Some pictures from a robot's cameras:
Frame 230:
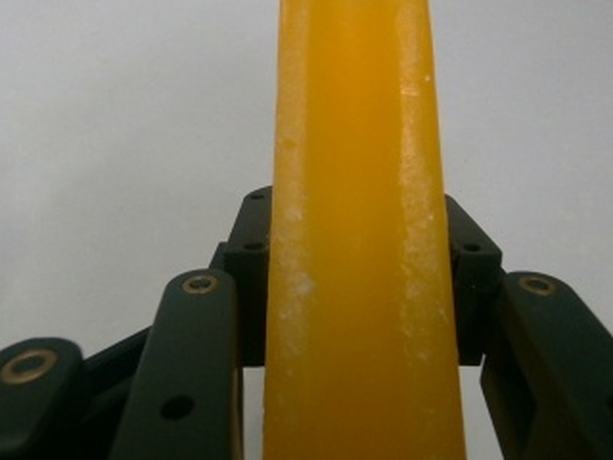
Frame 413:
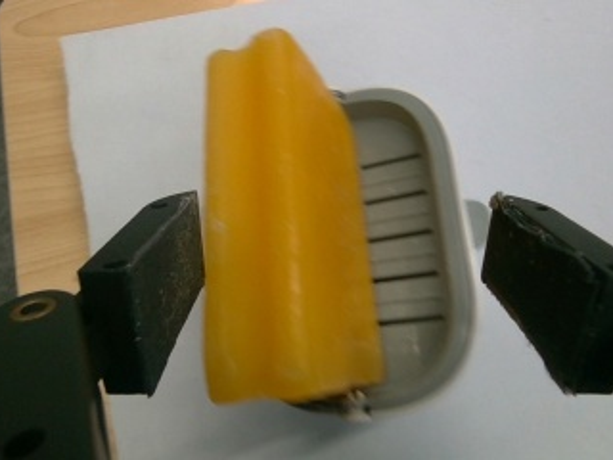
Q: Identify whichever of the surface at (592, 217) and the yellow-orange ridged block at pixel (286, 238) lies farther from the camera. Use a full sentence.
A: Ranking the surface at (592, 217) and the yellow-orange ridged block at pixel (286, 238) by depth, the farther comes out as the surface at (592, 217).
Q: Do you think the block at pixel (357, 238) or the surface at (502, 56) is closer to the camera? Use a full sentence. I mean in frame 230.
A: Depth-wise, of the block at pixel (357, 238) and the surface at (502, 56), the nearer is the block at pixel (357, 238).
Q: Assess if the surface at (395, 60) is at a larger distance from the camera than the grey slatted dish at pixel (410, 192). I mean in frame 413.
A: yes
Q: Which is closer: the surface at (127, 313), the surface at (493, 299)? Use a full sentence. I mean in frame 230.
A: Of the surface at (127, 313) and the surface at (493, 299), the lower depth value goes to the surface at (493, 299).
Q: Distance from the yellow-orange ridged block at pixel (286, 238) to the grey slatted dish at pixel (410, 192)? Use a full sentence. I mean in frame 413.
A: distance from the grey slatted dish at pixel (410, 192) to the yellow-orange ridged block at pixel (286, 238) is roughly 8.2 cm
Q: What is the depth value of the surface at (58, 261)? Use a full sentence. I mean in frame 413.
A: The range from the camera to the surface at (58, 261) is 21.2 cm.
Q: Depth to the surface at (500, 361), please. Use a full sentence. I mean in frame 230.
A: From the look of it, the surface at (500, 361) is 7.6 cm from the camera.
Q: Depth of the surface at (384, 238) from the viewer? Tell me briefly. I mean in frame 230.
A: The depth at the surface at (384, 238) is 7.5 cm.
